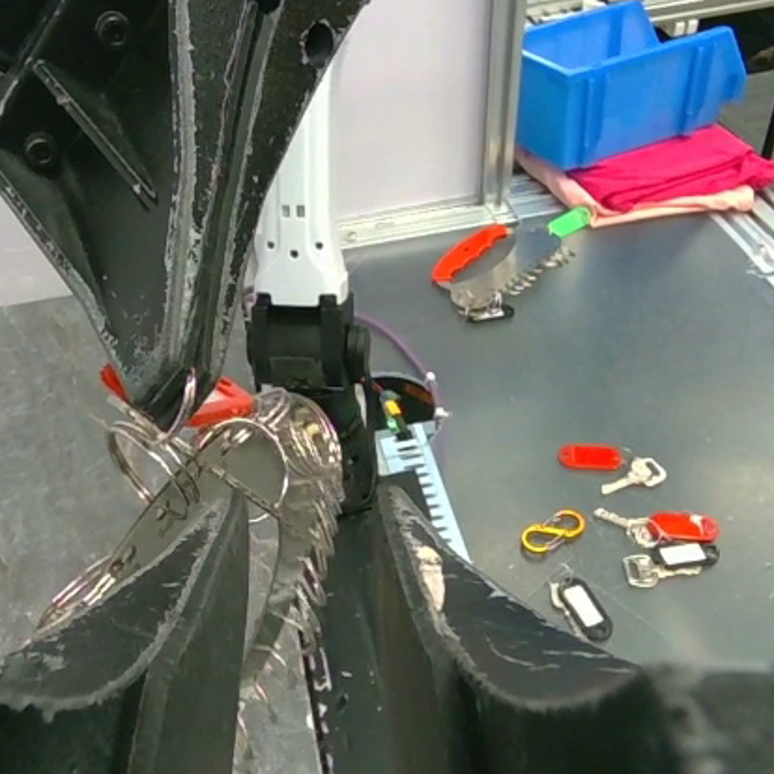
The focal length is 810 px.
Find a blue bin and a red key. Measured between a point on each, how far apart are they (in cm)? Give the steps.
Blue bin: pixel (621, 90), depth ≈ 84.6 cm
Red key: pixel (576, 455), depth ≈ 64.6 cm
Offset across the image ≈ 38.7 cm
Depth offset = 84.6 - 64.6 = 20.0 cm
Straight-line distance = √(offset across the image² + depth offset²) = √(38.7² + 20.0²) = 43.6 cm
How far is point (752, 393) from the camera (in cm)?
68.1
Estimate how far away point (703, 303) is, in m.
0.767
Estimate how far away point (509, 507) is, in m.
0.621
